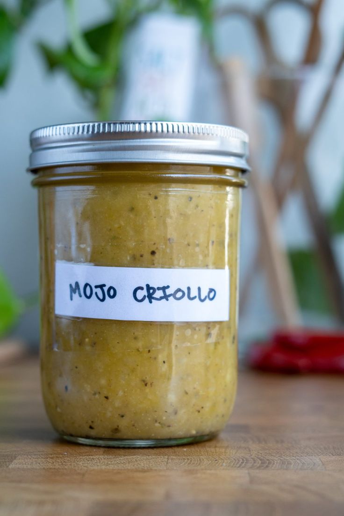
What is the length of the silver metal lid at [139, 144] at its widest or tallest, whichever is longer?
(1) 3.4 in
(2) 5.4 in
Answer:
1
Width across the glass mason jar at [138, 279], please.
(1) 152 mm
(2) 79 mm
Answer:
2
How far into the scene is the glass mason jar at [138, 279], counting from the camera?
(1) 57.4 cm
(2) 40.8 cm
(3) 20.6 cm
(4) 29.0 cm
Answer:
2
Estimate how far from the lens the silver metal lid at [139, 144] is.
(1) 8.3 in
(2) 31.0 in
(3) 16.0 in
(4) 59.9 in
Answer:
3
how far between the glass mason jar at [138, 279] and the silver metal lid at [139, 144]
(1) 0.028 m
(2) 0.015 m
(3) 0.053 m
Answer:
3
